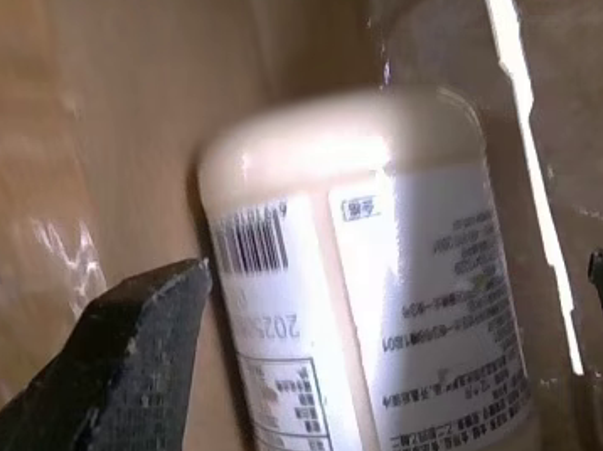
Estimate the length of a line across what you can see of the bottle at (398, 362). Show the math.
Physical span ≈ 5.2 cm
Opposite edges: (245, 392), (519, 340)
Span in the image = √((519 - 245)² + (392 - 340)²) = 279 px
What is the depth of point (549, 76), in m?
0.141
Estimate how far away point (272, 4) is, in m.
0.162
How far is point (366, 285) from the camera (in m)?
0.110
